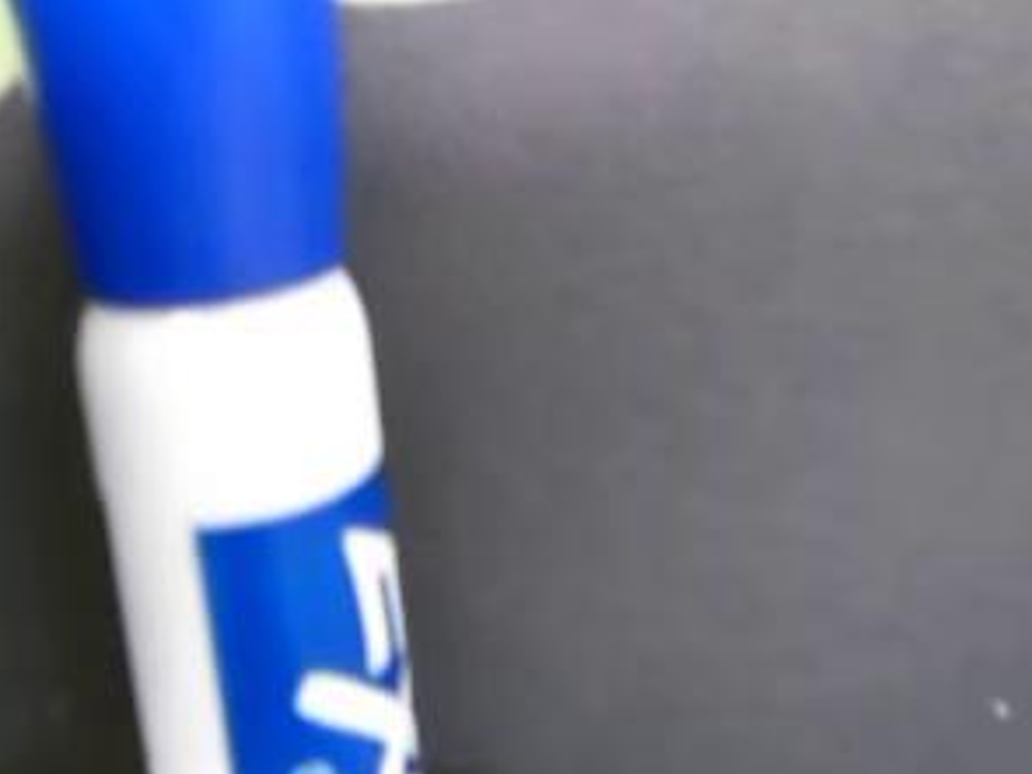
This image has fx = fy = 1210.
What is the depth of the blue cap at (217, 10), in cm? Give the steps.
Real span: about 1.6 cm
Edges: (21, 24), (331, 3)
Span in pixels = sqrt((331 - 21)^2 + (24 - 3)^2) = 311 px
Distance from the camera = focal length * real span / span in pixels = 1210 * 1.6 / 311 = 6.2 cm
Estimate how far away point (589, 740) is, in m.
0.088
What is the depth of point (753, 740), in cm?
8.7
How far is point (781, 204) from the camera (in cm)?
7.7
